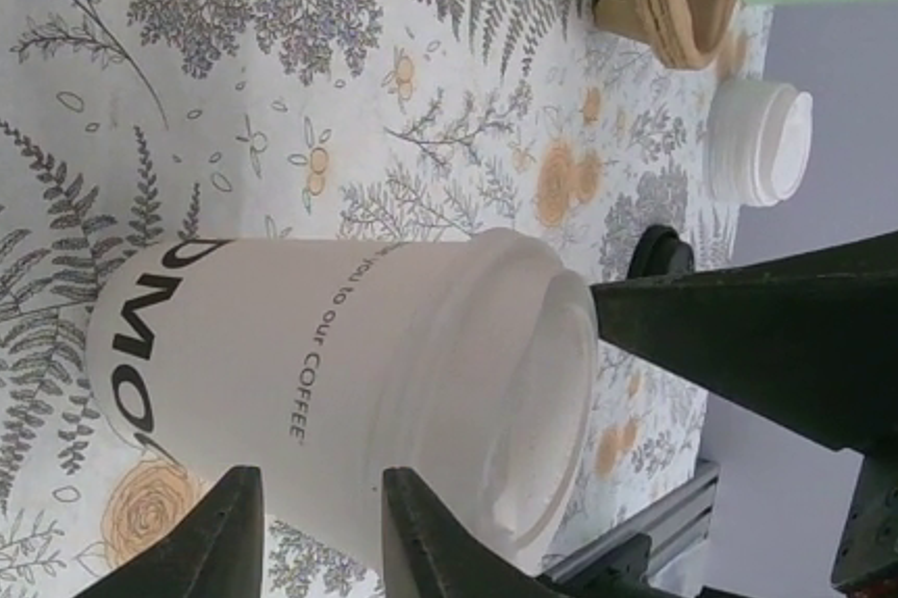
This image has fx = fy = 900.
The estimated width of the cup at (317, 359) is 7.0 cm.
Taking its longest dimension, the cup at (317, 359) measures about 13.4 cm.
